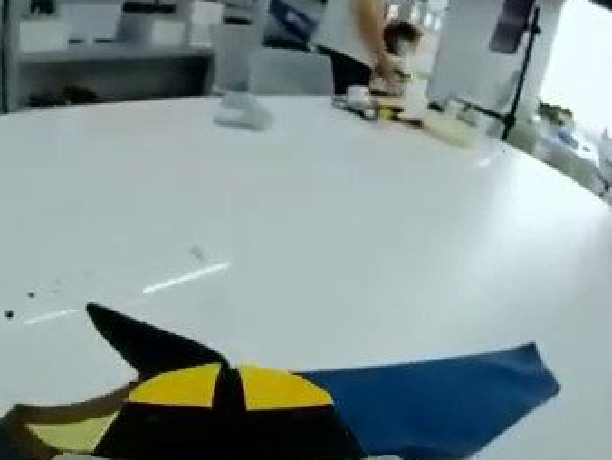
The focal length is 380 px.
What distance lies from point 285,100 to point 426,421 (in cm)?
105.1

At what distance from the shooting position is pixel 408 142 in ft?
3.592

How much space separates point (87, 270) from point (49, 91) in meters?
2.236

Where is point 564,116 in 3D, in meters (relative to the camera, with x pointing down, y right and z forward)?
(-0.973, 2.545, 2.983)

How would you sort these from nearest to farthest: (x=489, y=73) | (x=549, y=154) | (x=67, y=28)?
(x=67, y=28)
(x=549, y=154)
(x=489, y=73)

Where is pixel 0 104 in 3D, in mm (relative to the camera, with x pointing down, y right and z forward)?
(-747, -1845, 1714)

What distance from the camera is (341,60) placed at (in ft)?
5.122

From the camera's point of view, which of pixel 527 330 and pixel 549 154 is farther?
pixel 549 154

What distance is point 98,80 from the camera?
212.0 centimetres

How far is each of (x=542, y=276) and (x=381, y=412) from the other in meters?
0.477

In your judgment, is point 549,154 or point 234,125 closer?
point 234,125

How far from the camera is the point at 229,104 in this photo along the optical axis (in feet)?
2.927

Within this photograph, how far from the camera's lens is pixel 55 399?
232 millimetres

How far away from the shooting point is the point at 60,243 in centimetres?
37.6

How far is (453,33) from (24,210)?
5260mm

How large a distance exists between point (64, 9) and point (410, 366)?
2170 mm

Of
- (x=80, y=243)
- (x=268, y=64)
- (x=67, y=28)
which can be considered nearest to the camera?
(x=80, y=243)

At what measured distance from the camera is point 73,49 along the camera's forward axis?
145.9cm

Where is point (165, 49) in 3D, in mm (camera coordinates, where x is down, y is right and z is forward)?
(-997, -754, 1859)

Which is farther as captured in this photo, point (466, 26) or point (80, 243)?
point (466, 26)

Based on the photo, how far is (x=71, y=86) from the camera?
1.991 m

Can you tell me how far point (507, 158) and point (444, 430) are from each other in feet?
4.194

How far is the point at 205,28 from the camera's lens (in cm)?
203.0
